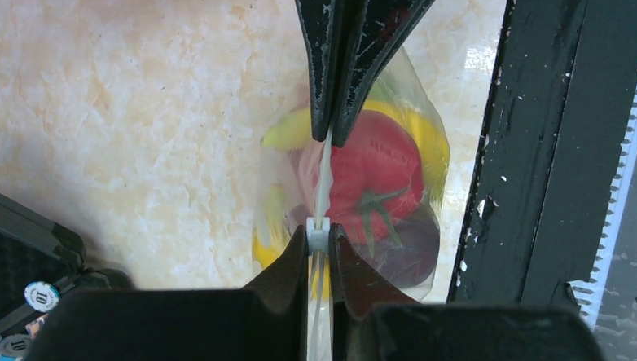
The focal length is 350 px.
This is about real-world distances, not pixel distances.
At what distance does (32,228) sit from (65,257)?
4.3 centimetres

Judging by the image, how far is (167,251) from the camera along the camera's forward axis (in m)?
0.429

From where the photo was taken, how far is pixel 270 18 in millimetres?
388

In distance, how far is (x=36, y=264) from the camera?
0.395 m

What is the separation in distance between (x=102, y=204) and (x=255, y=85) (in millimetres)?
252

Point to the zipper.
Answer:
[323, 178]

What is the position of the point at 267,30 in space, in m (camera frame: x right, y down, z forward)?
(-0.056, -0.165, 0.390)

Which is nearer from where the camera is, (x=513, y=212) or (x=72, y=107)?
(x=513, y=212)

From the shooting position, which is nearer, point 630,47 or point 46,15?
point 630,47

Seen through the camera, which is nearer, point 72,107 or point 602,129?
point 602,129

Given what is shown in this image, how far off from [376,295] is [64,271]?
0.442 metres

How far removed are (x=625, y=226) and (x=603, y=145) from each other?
0.251 ft

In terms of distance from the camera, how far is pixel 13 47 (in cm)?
47.0

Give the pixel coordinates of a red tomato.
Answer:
(375, 178)

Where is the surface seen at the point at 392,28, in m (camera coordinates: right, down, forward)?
(0.019, -0.040, 0.093)

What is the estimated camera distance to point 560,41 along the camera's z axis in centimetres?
32.4

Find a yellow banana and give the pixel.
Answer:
(292,131)

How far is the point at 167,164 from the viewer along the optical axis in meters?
0.425

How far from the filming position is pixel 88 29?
0.442 meters

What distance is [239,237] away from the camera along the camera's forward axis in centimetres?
40.7
